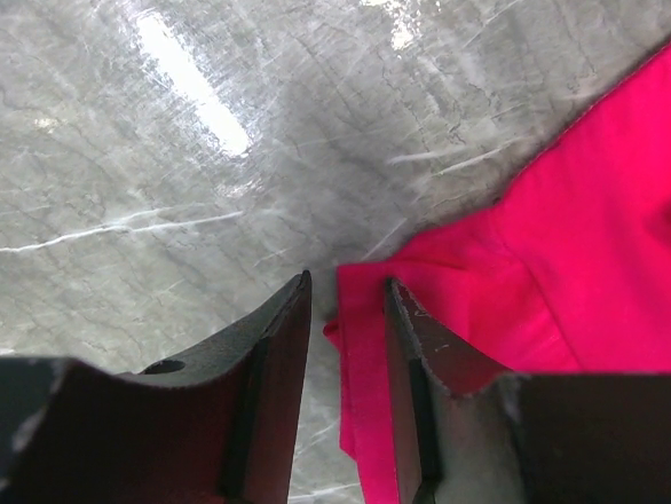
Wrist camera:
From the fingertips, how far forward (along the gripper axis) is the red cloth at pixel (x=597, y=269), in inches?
Around 0.2 in.
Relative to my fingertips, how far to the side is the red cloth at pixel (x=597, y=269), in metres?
0.084 m right.
